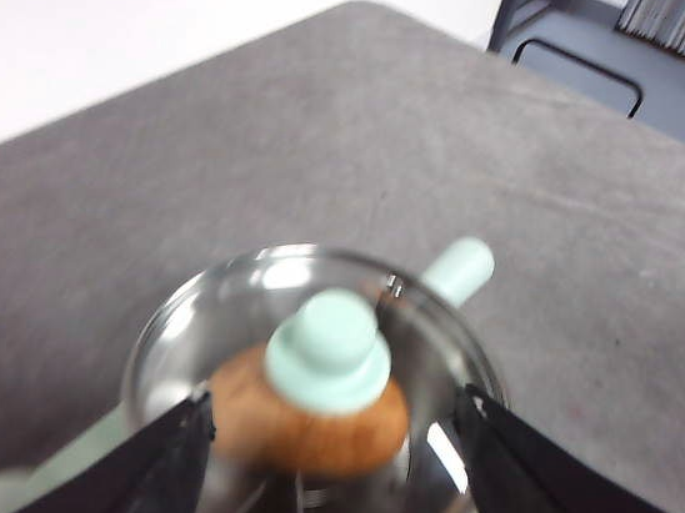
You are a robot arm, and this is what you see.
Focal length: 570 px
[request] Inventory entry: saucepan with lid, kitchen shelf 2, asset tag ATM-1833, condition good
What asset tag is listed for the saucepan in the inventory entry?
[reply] ATM-1833
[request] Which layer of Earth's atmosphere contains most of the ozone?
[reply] The stratosphere
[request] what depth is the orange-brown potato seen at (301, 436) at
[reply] Roughly 0.23 meters from the viewpoint.
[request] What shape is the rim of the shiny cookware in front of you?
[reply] Its rim is round.
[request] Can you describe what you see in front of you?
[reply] A shiny piece of cookware with pale mint-green handles sits on a grey surface, with a mint-green knob and a rounded orange-brown item visible at its middle. Two dark gripper fingers reach in from the bottom of the view. In the upper right corner there is a grey structure with a black bar on it.
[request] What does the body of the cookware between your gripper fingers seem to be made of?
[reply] It seems to be made of shiny metal.
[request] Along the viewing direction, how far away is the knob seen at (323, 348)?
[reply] 0.20 meters or so.
